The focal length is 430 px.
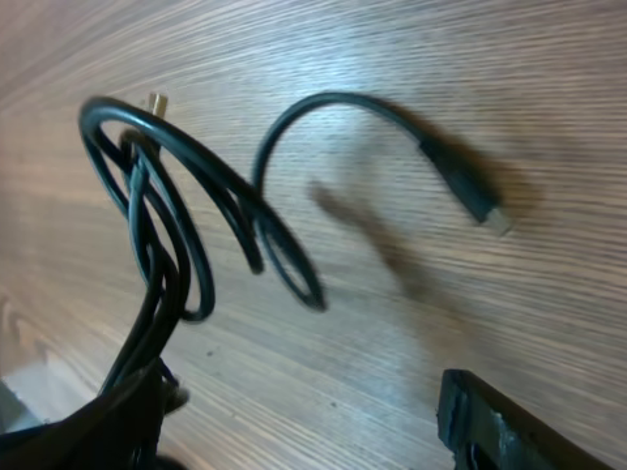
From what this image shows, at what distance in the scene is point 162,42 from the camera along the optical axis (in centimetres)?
30.1

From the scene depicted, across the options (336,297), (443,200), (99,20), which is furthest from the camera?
(99,20)

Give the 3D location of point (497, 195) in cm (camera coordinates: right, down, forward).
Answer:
(7.6, -1.7, 17.6)

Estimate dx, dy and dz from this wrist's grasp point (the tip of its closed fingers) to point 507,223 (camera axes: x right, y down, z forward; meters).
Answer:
(0.082, -0.039, 0.081)

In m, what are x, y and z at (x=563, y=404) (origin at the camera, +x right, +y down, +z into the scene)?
(0.103, 0.070, 0.175)

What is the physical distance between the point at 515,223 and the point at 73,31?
0.410 meters

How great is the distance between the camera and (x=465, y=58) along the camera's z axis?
0.570ft

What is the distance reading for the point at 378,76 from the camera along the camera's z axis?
200mm

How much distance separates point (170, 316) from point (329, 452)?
0.169 m

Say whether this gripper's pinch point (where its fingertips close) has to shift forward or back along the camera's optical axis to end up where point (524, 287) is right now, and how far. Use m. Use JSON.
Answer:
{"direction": "forward", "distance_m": 0.081}

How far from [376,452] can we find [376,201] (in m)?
0.146

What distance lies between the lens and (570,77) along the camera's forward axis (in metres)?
0.152

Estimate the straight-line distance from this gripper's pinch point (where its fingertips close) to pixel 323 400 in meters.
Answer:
0.183

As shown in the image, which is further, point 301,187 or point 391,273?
point 301,187

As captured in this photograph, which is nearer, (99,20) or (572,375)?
(572,375)

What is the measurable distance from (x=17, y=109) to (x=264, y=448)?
0.496m

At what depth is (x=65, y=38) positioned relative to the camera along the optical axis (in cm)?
39.6

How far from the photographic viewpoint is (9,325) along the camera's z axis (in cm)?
74.2

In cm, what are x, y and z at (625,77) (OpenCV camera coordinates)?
(10.5, -5.3, 14.3)

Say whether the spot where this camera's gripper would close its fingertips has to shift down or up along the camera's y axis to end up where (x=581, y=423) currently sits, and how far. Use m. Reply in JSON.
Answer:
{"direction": "down", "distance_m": 0.042}

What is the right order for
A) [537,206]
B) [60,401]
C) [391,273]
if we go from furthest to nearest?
[60,401] → [391,273] → [537,206]

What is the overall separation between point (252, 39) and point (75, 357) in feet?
1.615

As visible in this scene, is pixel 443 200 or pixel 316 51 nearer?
pixel 443 200

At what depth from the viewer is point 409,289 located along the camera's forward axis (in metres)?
0.211

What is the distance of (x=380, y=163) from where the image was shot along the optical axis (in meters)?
0.208

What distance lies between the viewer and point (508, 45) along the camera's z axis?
0.163 metres
